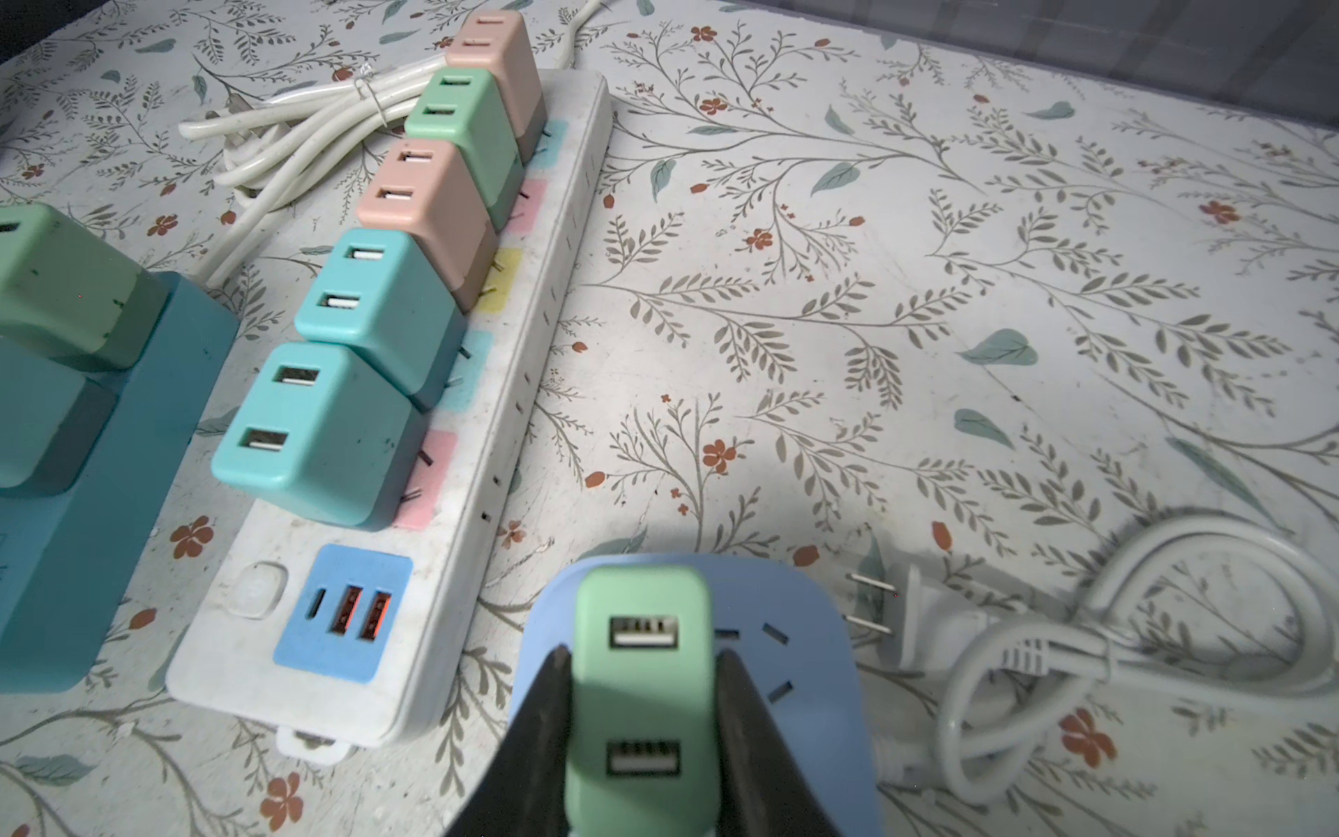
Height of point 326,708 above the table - 30mm
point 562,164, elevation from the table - 30mm
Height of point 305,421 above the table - 76mm
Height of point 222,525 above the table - 0mm
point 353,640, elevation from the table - 31mm
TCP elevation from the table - 74mm
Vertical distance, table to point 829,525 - 0mm
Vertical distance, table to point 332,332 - 75mm
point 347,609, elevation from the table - 27mm
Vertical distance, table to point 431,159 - 76mm
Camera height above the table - 180mm
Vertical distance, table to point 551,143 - 30mm
